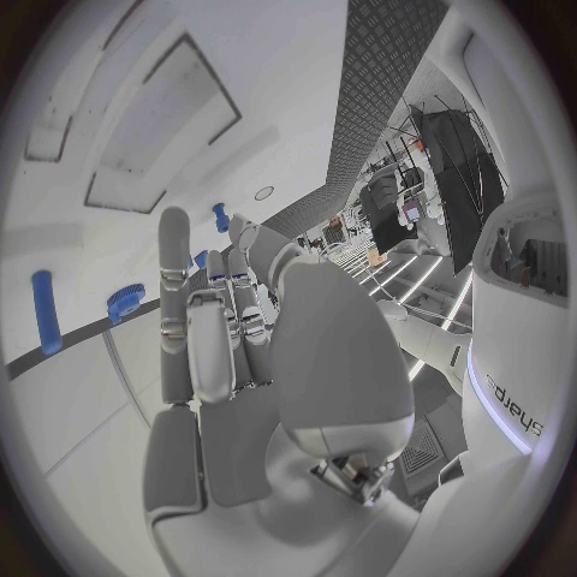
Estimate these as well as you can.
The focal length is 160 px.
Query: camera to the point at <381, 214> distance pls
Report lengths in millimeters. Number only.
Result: 2328
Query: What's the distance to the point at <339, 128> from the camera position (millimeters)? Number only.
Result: 120
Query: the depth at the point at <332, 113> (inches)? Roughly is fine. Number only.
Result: 4
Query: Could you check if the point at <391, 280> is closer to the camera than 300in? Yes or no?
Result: Yes
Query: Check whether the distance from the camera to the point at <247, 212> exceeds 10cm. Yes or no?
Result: Yes
